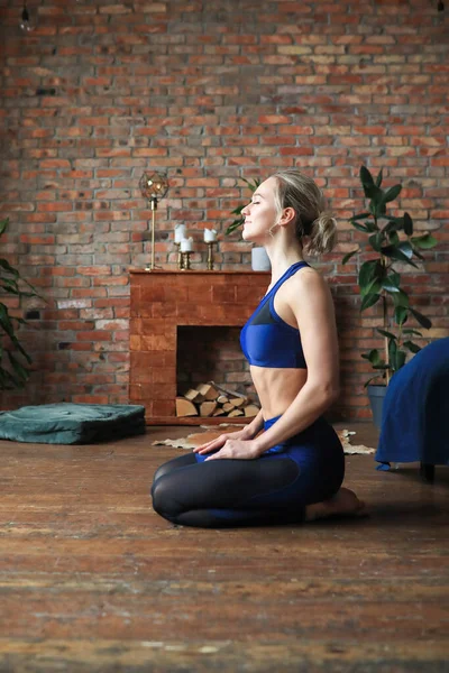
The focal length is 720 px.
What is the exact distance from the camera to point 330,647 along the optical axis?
4.13 ft

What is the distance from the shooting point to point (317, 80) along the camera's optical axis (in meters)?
5.19

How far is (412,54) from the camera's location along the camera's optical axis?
17.0ft

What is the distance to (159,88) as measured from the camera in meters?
5.19

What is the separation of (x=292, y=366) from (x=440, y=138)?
12.1 ft

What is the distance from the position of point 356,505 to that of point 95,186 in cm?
365

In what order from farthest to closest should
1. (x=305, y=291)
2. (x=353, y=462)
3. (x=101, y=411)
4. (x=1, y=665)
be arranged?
(x=101, y=411)
(x=353, y=462)
(x=305, y=291)
(x=1, y=665)

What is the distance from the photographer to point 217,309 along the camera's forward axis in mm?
4832

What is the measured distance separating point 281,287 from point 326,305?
6.4 inches

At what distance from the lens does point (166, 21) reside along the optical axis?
17.0 ft

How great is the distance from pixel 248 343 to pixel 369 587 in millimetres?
822

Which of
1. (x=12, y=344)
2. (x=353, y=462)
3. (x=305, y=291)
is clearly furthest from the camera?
(x=12, y=344)

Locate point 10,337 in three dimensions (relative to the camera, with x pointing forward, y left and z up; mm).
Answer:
(4832, 1444, -4)

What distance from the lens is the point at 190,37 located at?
519 centimetres

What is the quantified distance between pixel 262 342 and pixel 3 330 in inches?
133

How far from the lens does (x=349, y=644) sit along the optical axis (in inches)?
50.1

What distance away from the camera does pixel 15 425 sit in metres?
3.95

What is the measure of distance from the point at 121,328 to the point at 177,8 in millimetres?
2349

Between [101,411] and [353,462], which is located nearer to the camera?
[353,462]

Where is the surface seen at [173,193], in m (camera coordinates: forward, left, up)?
(5.20, 0.37, 1.04)

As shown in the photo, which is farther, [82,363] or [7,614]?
[82,363]

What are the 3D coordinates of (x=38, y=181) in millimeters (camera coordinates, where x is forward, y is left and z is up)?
(5219, 1355, 1134)

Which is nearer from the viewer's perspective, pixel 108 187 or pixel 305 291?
pixel 305 291
